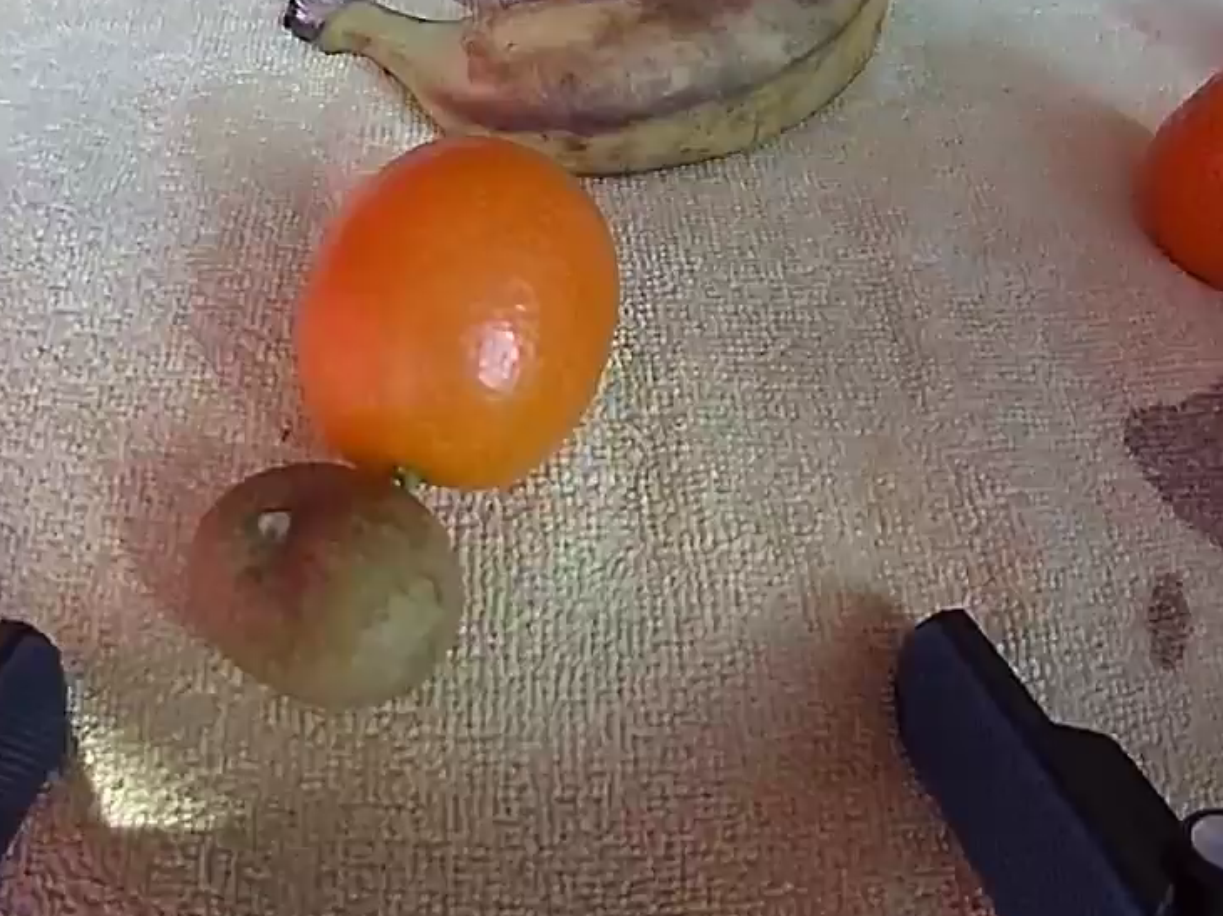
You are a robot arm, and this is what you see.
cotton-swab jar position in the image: No cotton-swab jar in view.
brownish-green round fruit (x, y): (329, 585)
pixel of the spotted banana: (639, 49)
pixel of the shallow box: Not in frame.
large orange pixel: (458, 312)
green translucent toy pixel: Not in frame.
